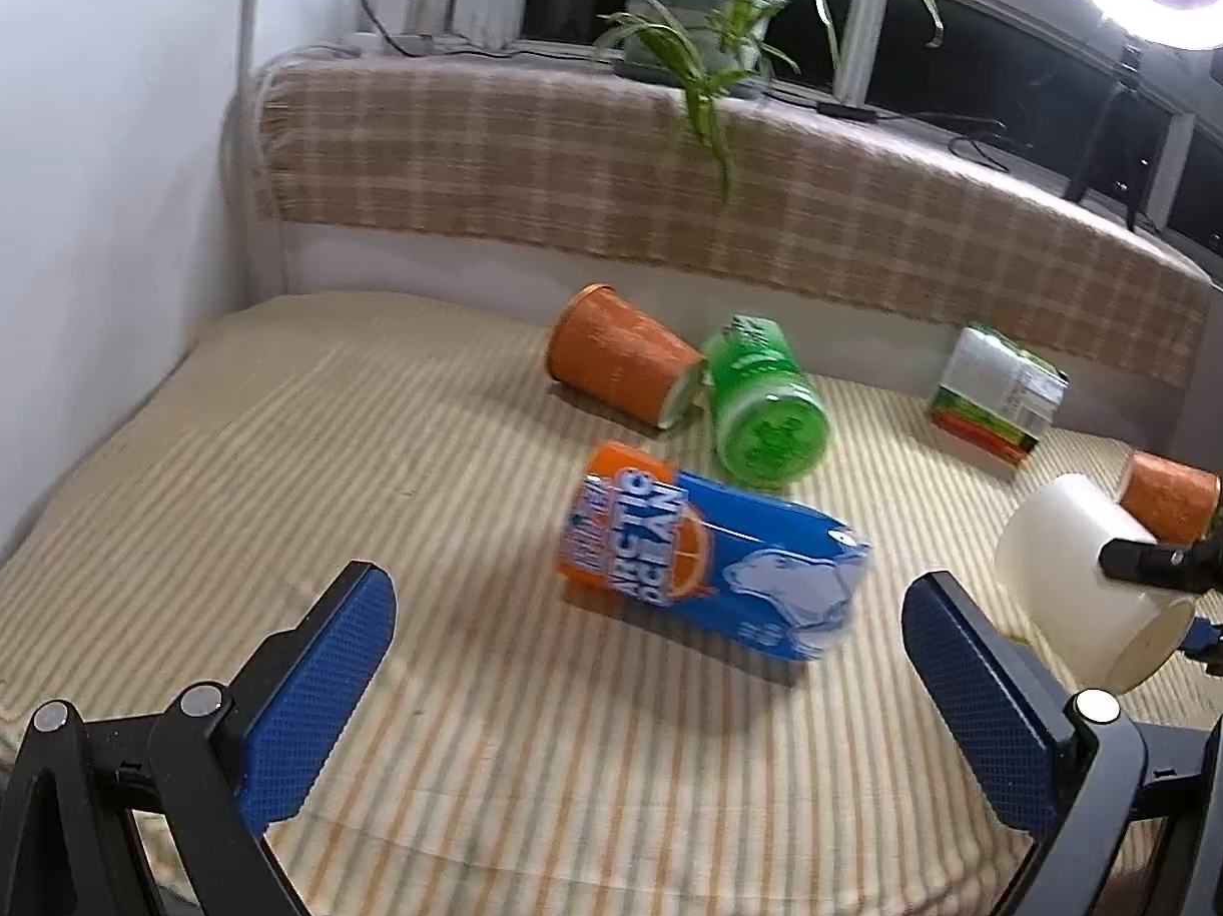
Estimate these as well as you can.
Query: If the image is turned a quarter turn clockwise, does the white cup end up higher or lower than the green bottle at pixel (770, 421)?
a) higher
b) lower
Result: b
Query: Suppose the white cup gets bumped leftward in the photo. Does that move it toward the centre?
a) yes
b) no
Result: a
Query: Working up from the photo's lower edge, would the white cup be met later than the green bottle at pixel (770, 421)?
a) no
b) yes
Result: a
Query: Moving straight from the camera at a steady speed, which of the green bottle at pixel (770, 421) or the white cup would be reached later?
a) the green bottle
b) the white cup
Result: a
Query: Suppose a lens blur is added that grows stronger with distance from the camera. Which of the green bottle at pixel (770, 421) or the white cup would be more blurred?
a) the green bottle
b) the white cup
Result: a
